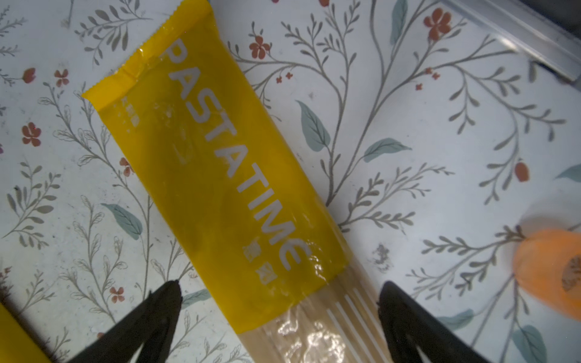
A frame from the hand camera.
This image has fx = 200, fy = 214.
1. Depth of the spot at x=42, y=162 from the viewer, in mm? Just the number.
147
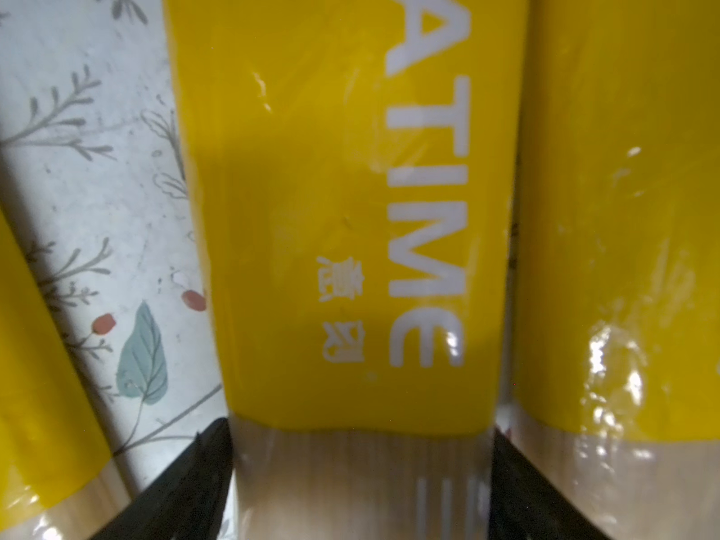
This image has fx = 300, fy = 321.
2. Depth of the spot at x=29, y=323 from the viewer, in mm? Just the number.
84
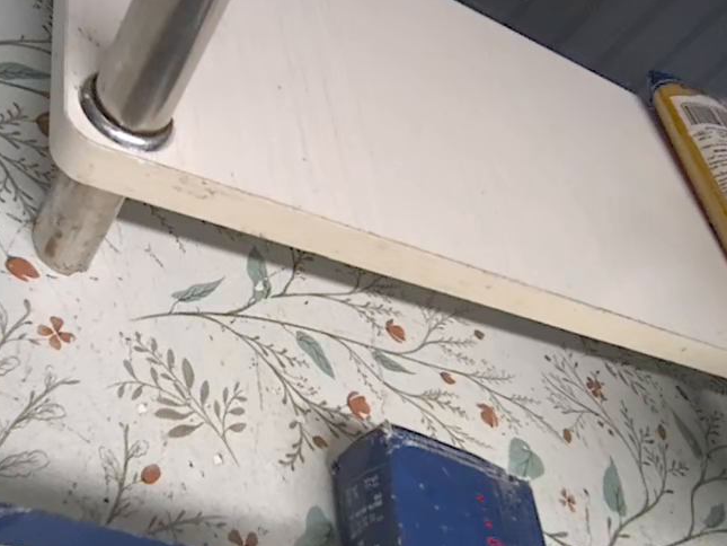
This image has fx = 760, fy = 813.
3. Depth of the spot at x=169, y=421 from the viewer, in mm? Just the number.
252
